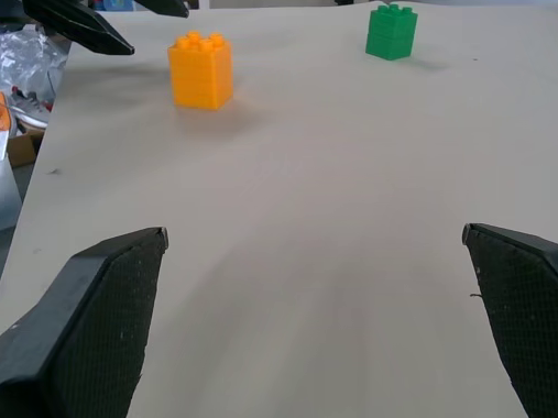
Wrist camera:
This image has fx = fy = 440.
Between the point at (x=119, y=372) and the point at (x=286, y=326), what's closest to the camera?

The nearer one is the point at (x=119, y=372).

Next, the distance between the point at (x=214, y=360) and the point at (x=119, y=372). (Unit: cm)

Best guess: 7 cm.

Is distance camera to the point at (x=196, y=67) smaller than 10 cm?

no

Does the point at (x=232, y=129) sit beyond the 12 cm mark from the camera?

yes

